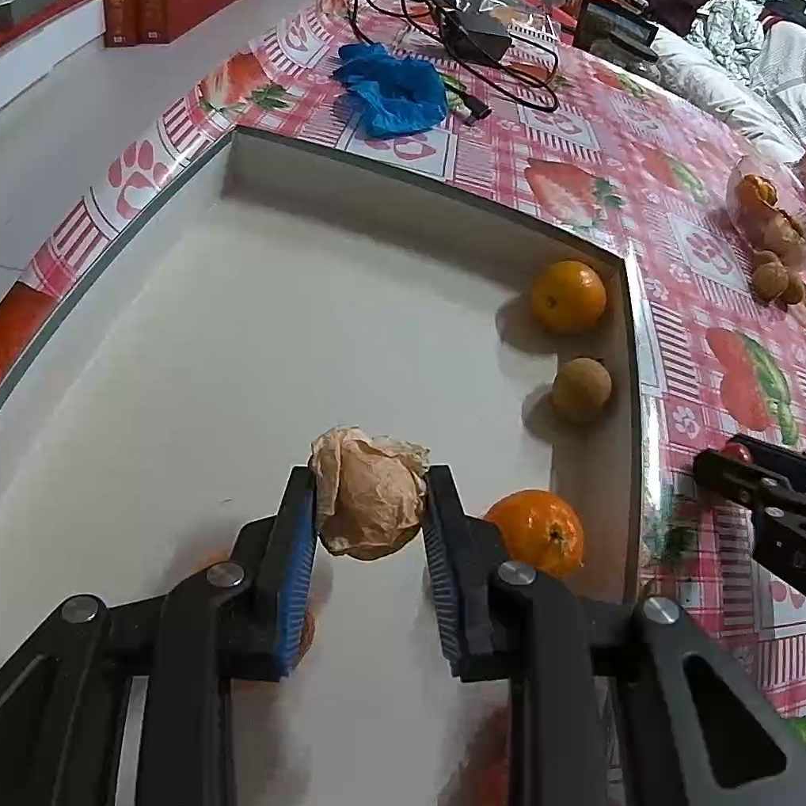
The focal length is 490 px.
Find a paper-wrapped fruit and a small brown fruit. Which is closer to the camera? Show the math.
Paper-wrapped fruit: at (370, 501), depth ≈ 10.0 cm
Small brown fruit: at (581, 390), depth ≈ 17.8 cm
Depths: 10.0 < 17.8
Answer: paper-wrapped fruit
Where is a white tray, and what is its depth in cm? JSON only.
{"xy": [191, 327], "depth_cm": 18.8}
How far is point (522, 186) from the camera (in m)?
0.292
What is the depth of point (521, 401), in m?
0.194
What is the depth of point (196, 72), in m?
1.426
